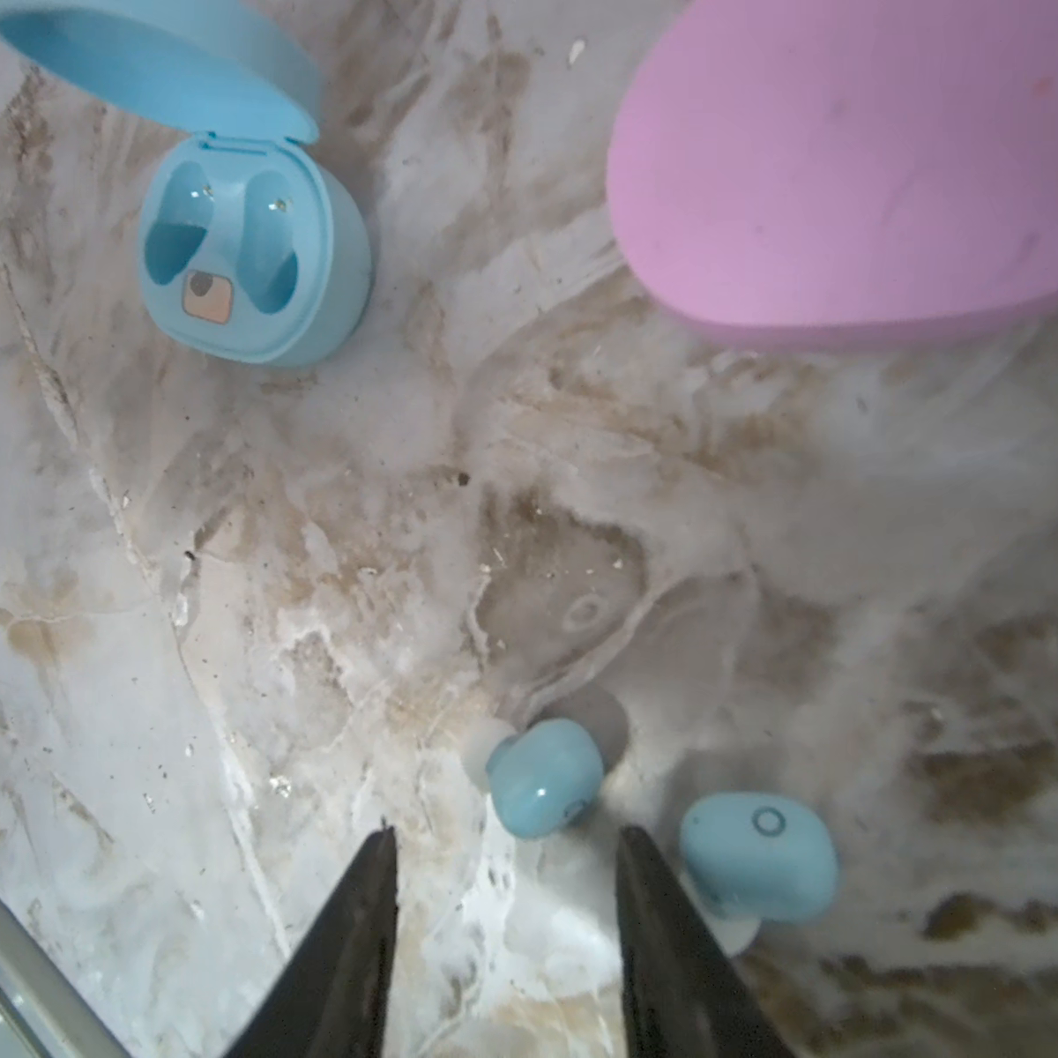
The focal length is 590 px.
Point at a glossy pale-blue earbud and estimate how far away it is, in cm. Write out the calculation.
Pixel: (546, 769)
Endpoints: (492, 800), (600, 754)
Size in pixels = sqrt((600 - 492)^2 + (800 - 754)^2) = 117 px
Physical size: about 2.0 cm
Distance from the camera = focal length * physical size / size in pixels = 590 * 2.0 / 117 = 10.1 cm
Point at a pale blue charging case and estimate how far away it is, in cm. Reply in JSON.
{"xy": [251, 233], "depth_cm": 11.8}
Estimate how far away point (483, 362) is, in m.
0.114
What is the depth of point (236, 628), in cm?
15.0
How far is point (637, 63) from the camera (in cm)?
9.8
